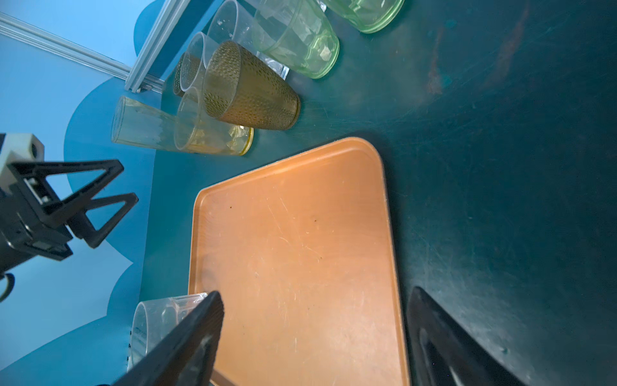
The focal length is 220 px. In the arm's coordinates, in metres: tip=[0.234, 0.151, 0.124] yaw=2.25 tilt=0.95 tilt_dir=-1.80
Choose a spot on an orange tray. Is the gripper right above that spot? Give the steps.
Orange tray: at (292, 250)
Spot straight below the gripper: (394, 268)
Gap right in the picture ~ -0.120 m
Gap up in the picture ~ 0.007 m
Picture right, in the arm's axes = (cos(yaw), sin(yaw)) = (cos(2.25), sin(2.25)) = (-0.628, 0.778)
Picture up, in the arm's axes = (-sin(yaw), cos(yaw)) = (-0.778, -0.628)
Move = gap right * picture right + gap up * picture up = -0.120 * (-0.628, 0.778) + 0.007 * (-0.778, -0.628) = (0.070, -0.098) m
Target = tip + move = (0.234, 0.151) + (0.070, -0.098) = (0.304, 0.053) m
Distance to move = sqrt(0.070**2 + (-0.098)**2) = 0.120 m
Lined up (within 0.02 m)? 0.120 >= 0.02, so no
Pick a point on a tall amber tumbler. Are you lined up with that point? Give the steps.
Tall amber tumbler: at (249, 98)
Spot straight below the gripper: (394, 268)
Gap right in the picture ~ -0.103 m
Gap up in the picture ~ 0.148 m
Picture right, in the arm's axes = (cos(yaw), sin(yaw)) = (cos(2.25), sin(2.25)) = (-0.628, 0.778)
Picture up, in the arm's axes = (-sin(yaw), cos(yaw)) = (-0.778, -0.628)
Move = gap right * picture right + gap up * picture up = -0.103 * (-0.628, 0.778) + 0.148 * (-0.778, -0.628) = (-0.050, -0.173) m
Target = tip + move = (0.234, 0.151) + (-0.050, -0.173) = (0.184, -0.022) m
Distance to move = sqrt((-0.050)**2 + (-0.173)**2) = 0.180 m
Lined up (within 0.02 m)? 0.180 >= 0.02, so no
